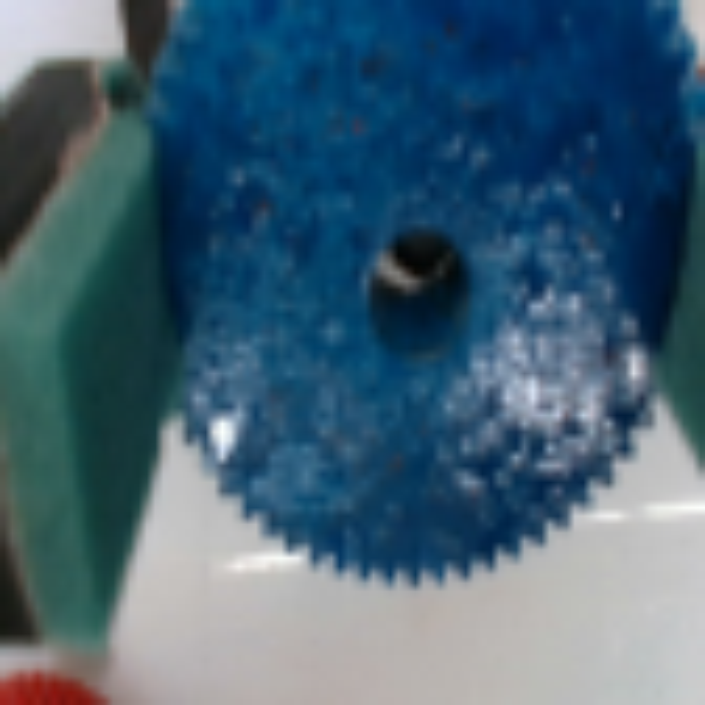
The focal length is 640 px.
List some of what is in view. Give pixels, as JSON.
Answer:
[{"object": "red gear", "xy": [29, 684]}, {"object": "blue gear", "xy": [398, 398]}]

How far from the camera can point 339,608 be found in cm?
37.9

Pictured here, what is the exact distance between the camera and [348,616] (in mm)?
379

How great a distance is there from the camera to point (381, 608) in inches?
14.89

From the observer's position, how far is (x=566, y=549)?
373mm
